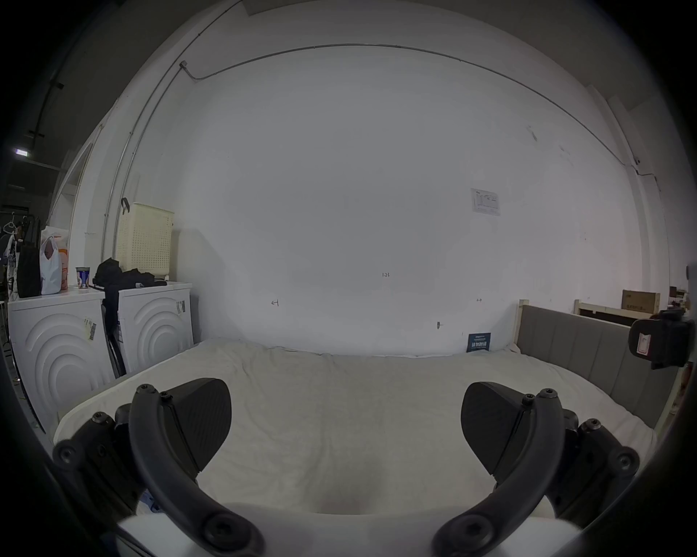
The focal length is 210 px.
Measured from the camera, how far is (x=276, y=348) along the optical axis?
109.2 centimetres

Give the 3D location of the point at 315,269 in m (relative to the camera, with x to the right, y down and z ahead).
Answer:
(-0.193, -0.060, 1.178)

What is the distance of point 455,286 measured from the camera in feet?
3.732

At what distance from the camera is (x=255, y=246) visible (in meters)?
1.195

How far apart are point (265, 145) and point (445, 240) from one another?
1.356 meters

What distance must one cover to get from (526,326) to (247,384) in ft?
4.996

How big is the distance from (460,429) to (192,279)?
1729mm

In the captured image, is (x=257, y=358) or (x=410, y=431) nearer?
(x=410, y=431)

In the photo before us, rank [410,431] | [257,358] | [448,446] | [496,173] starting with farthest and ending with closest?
1. [496,173]
2. [257,358]
3. [410,431]
4. [448,446]

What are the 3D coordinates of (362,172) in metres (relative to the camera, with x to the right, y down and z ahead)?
(0.083, -0.649, 1.146)

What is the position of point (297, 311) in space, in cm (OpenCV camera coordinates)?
(-30.0, 18.9, 118.6)

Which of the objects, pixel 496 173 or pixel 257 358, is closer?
pixel 257 358

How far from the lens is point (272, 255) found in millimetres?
1190

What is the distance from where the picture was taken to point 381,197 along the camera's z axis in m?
1.146

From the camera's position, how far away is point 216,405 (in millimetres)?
62

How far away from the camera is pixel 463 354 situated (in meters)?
1.066

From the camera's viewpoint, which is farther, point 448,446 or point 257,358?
point 257,358

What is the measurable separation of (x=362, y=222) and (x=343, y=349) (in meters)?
0.744

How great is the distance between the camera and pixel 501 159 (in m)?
1.083

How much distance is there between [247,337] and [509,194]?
2.055m

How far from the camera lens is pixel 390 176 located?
44.82 inches

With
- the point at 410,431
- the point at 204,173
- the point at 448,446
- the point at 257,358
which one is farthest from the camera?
the point at 204,173

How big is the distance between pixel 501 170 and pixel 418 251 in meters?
0.946
